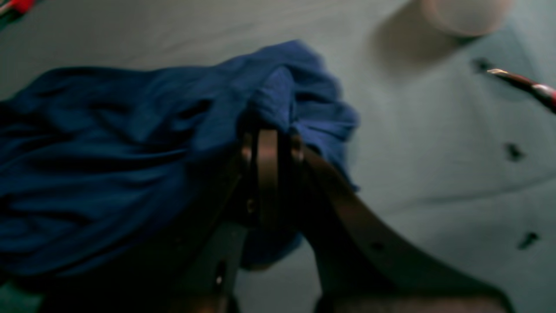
less depth (point column 302, row 270 vs point column 352, row 59)	Point column 302, row 270.
sensor-to-point column 394, row 71 distance	25 cm.
farther item, point column 21, row 82 vs point column 392, row 17	Point column 21, row 82.
point column 535, row 207 camera distance	20 cm.
